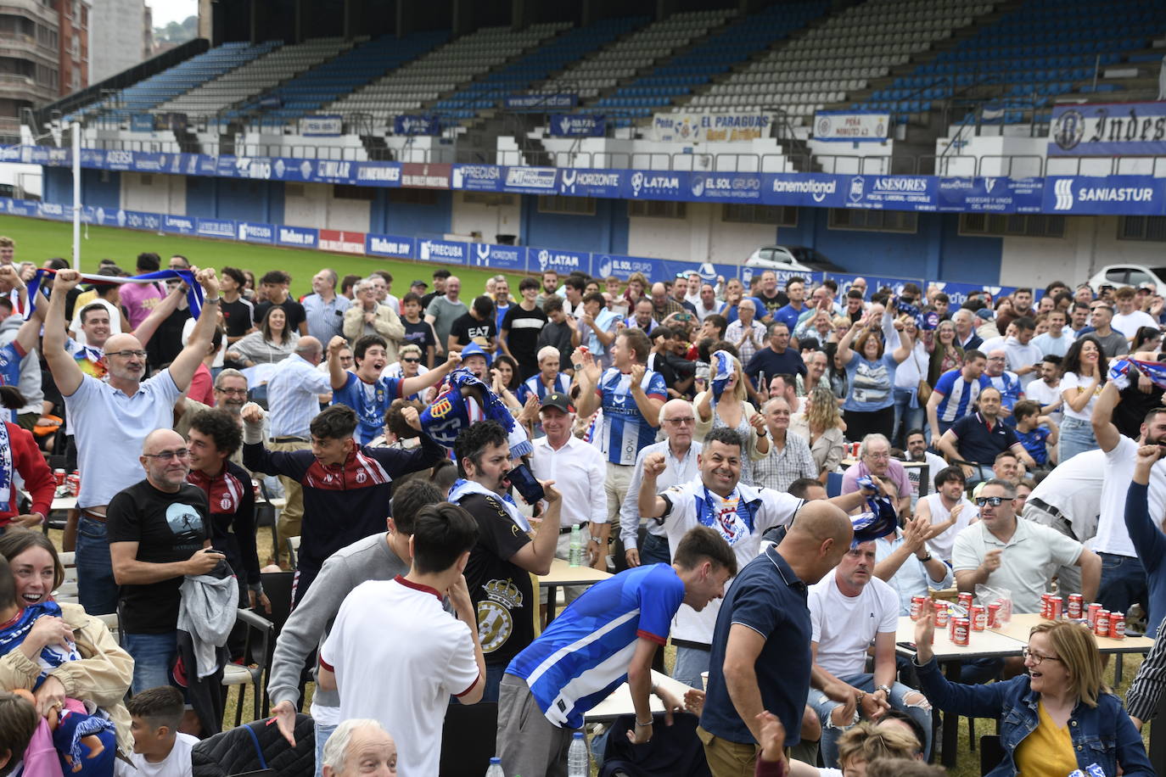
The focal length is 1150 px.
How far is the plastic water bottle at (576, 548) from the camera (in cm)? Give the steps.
Edges: (577, 524), (576, 566)
True size ≈ 27.7 cm
Size in pixels = √((577 − 576)² + (566 − 524)²) = 42 px
Depth = focal length × true size / size in pixels = 1150 × 27.7 / 42 = 758.5 cm
